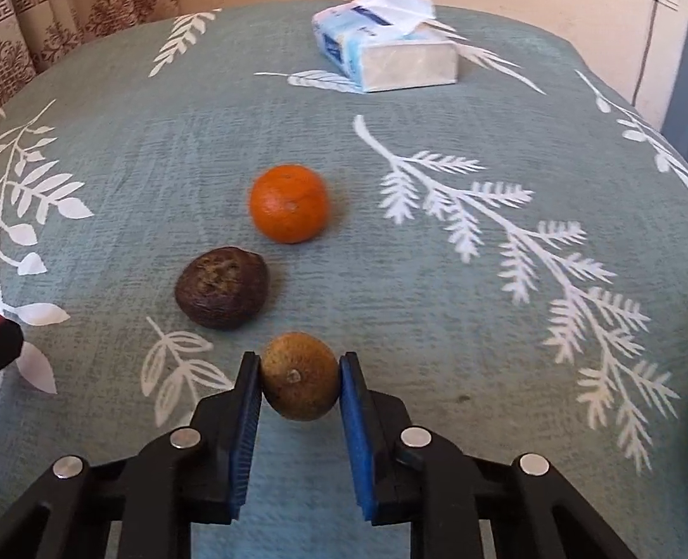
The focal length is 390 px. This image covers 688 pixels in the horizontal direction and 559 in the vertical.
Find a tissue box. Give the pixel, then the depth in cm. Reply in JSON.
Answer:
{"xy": [382, 50], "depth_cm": 26.6}

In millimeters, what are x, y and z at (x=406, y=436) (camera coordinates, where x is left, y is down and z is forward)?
(-14, 33, 76)

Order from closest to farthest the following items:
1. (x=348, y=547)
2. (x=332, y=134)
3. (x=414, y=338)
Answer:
(x=348, y=547)
(x=414, y=338)
(x=332, y=134)

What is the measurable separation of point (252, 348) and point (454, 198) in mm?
137

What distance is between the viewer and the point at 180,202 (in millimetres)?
215

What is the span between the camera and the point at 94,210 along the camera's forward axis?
213mm

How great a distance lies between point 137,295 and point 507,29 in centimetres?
50.4

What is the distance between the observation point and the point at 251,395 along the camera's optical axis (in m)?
0.094

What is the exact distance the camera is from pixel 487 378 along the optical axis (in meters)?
0.148

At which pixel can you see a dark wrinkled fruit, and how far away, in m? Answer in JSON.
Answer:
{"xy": [222, 286], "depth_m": 0.151}

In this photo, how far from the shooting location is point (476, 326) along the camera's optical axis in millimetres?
163

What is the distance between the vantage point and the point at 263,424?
13.6 centimetres

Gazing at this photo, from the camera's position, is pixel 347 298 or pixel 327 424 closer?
pixel 327 424

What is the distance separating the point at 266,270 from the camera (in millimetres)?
168

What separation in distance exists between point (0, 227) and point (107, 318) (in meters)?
0.158

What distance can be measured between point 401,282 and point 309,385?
83mm

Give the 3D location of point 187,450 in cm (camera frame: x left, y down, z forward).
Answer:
(3.0, 3.5, 6.8)

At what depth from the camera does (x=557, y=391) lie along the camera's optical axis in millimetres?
142

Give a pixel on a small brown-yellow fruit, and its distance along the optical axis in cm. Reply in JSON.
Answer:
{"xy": [299, 384], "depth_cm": 10.9}

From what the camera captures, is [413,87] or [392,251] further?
[413,87]
